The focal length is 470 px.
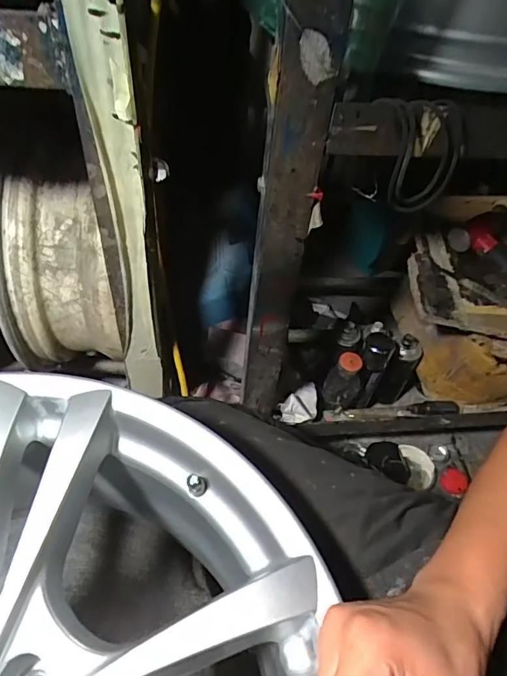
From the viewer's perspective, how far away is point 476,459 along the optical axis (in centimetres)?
95.1

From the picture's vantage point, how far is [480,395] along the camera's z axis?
33.42 inches

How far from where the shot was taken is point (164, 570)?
59.9cm

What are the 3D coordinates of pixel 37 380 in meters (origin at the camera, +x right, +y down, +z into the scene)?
(-0.193, 0.038, 0.423)

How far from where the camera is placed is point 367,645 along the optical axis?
0.229 m

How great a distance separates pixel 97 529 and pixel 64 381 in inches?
11.04

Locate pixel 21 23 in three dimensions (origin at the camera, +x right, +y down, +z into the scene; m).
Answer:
(-0.153, -0.207, 0.311)

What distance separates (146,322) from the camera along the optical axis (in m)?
0.529

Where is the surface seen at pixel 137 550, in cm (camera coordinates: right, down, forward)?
(-14.8, 26.9, 60.1)

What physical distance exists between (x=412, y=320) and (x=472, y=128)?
54.1cm

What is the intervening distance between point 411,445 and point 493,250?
1.356ft

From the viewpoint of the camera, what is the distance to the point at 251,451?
1.586ft

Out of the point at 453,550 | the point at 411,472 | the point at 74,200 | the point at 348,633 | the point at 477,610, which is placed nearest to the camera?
the point at 348,633

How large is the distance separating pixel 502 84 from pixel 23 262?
0.550m

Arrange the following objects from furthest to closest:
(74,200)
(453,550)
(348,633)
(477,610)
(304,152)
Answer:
(74,200) > (304,152) > (453,550) > (477,610) > (348,633)

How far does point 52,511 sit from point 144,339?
8.75 inches

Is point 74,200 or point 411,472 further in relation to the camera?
point 411,472

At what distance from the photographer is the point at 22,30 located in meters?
0.314

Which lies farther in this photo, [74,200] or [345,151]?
[74,200]

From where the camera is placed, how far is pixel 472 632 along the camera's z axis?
0.260 metres

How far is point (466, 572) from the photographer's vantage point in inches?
11.50

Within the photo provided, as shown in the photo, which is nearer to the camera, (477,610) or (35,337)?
(477,610)

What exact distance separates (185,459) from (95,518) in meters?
0.285
